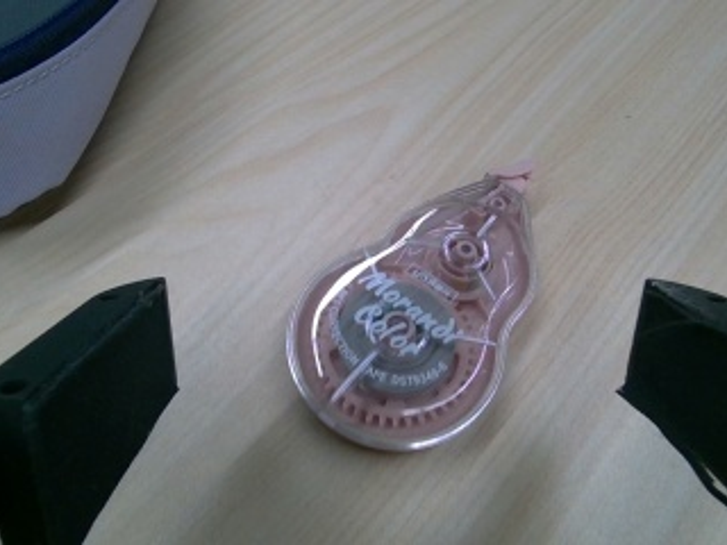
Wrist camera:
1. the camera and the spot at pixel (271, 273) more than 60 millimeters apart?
yes
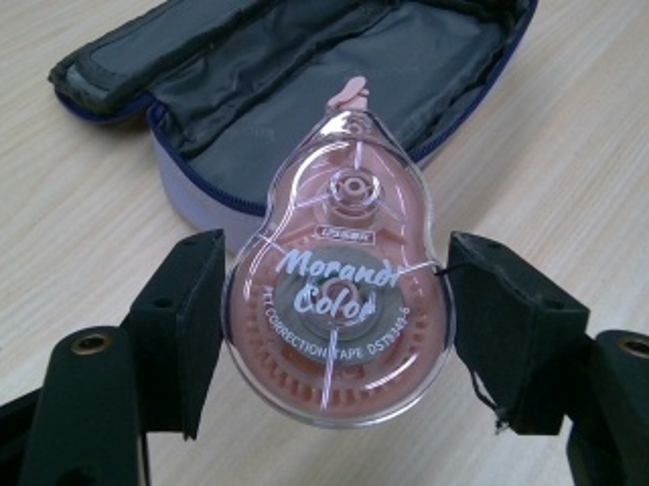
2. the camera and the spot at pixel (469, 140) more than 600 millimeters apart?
no
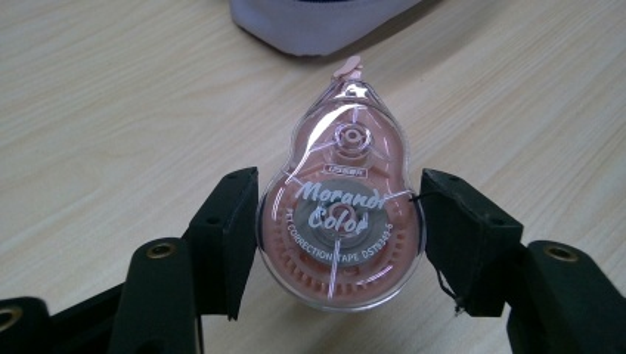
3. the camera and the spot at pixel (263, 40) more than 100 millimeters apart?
yes
